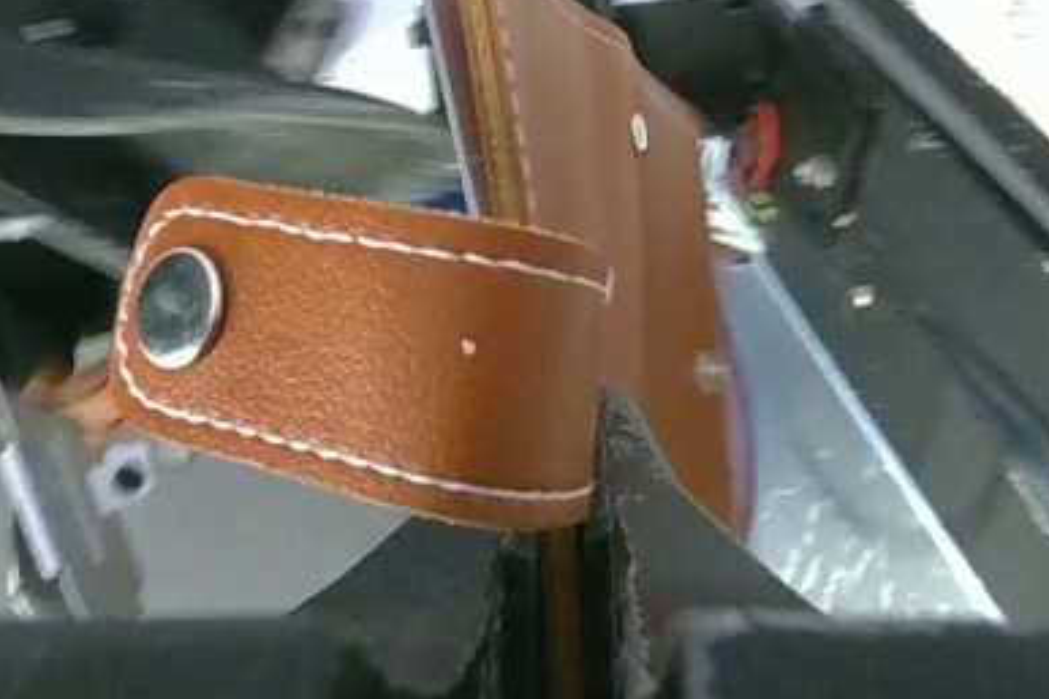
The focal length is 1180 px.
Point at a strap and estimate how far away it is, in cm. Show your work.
Pixel: (389, 379)
Edges: (119, 316), (600, 390)
Span in pixels = √((600 - 119)² + (390 - 316)²) = 487 px
Real span ≈ 3.9 cm
Depth = focal length · real span / span in pixels = 1180 · 3.9 / 487 = 9.4 cm
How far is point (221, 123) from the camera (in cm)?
20.9
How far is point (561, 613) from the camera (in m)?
0.082
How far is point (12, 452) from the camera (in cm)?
72.2
